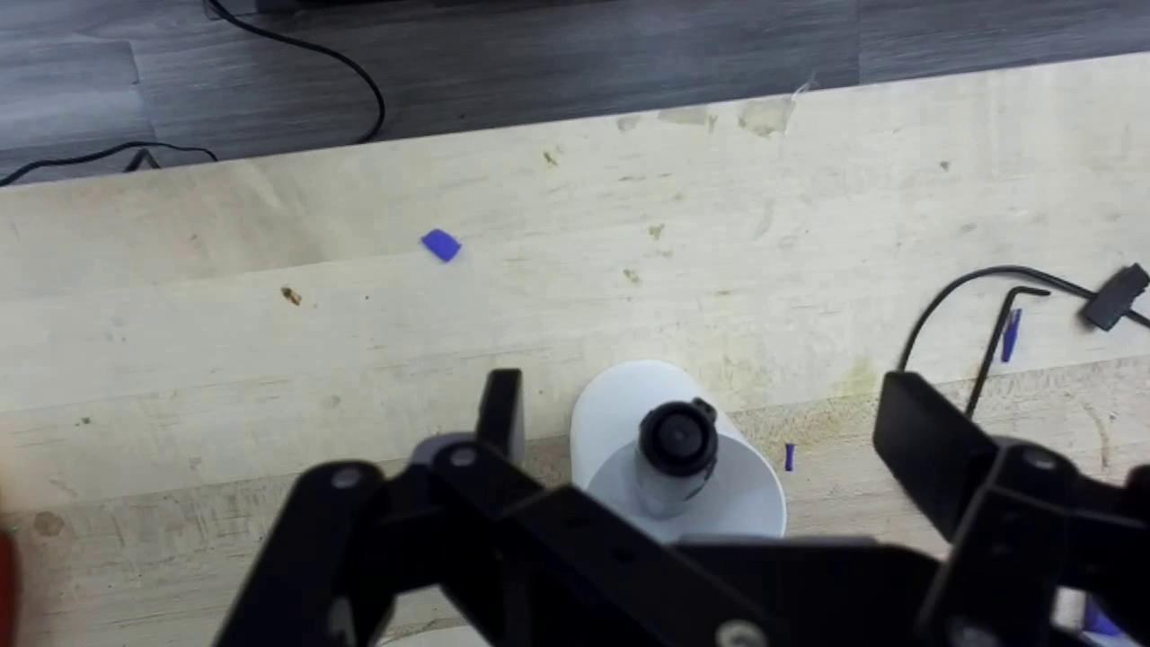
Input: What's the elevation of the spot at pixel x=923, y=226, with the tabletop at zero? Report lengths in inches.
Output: 0.0
